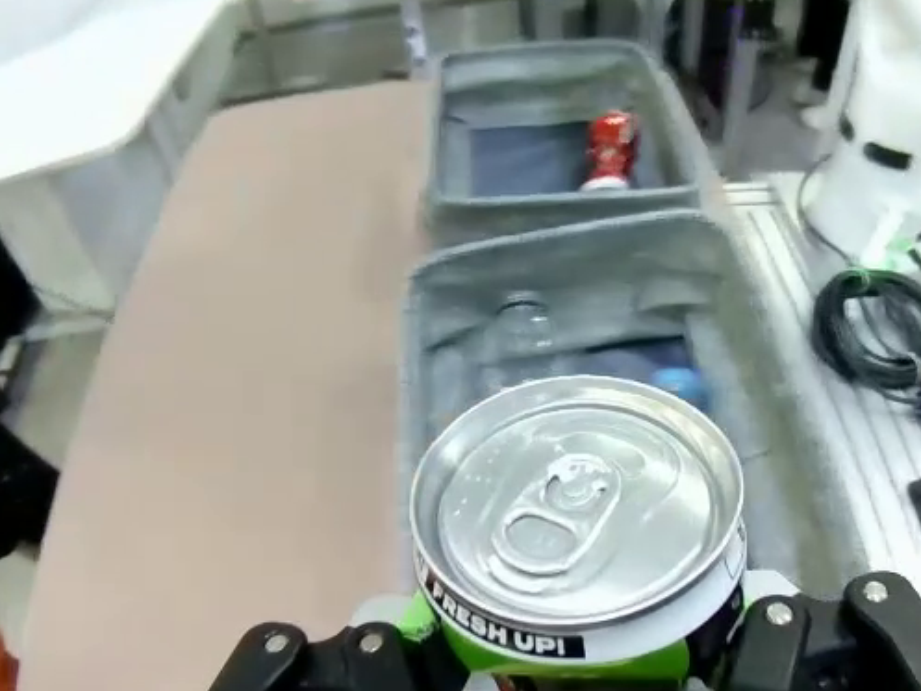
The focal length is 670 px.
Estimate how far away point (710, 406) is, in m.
0.442
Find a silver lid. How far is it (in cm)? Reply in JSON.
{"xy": [577, 497], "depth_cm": 11.2}
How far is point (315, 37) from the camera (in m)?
2.859
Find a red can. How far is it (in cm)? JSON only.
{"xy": [614, 132], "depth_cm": 59.7}
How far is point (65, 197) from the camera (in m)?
1.458
